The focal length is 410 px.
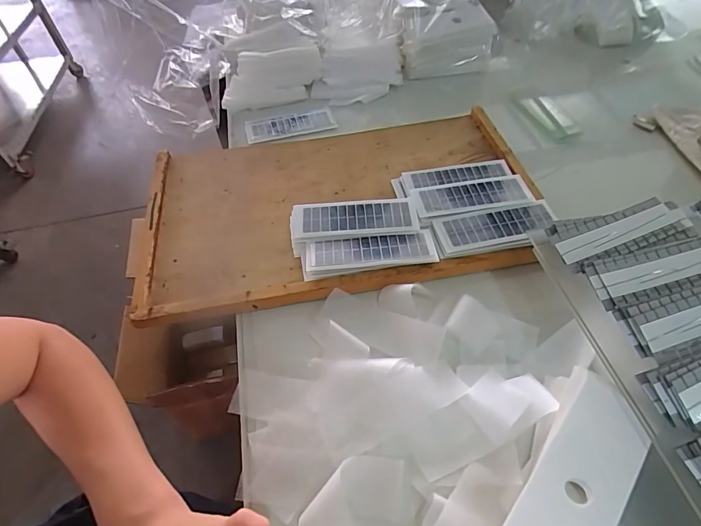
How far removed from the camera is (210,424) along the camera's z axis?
1.016 metres

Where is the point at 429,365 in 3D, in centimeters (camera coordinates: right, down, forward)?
(7.5, 9.7, 38.9)

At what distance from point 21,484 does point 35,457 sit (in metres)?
0.068

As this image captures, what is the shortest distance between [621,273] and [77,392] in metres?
0.467

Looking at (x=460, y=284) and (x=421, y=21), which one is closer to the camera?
(x=460, y=284)

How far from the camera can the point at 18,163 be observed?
1.722m

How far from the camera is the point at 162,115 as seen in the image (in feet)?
2.550

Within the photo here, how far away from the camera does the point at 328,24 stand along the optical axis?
747 mm

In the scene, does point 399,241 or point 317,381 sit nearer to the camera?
point 317,381

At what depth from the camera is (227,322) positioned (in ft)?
3.719

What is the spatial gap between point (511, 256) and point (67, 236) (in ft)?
5.549

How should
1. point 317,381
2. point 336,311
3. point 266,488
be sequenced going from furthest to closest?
1. point 336,311
2. point 317,381
3. point 266,488

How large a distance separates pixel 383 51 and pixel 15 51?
7.500ft

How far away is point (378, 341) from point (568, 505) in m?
0.197

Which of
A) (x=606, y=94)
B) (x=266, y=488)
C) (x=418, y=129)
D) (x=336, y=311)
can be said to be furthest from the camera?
(x=606, y=94)

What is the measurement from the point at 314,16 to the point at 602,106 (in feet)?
2.237

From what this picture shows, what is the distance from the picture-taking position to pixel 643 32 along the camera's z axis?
85.7 cm

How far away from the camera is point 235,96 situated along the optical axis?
681mm

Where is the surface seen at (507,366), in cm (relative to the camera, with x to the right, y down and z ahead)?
(15.4, 10.2, 40.3)

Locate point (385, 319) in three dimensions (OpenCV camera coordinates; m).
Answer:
(0.036, 0.058, 0.421)

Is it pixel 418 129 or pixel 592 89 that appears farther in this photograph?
pixel 592 89

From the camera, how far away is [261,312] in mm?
451

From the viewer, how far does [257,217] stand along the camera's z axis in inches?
21.23
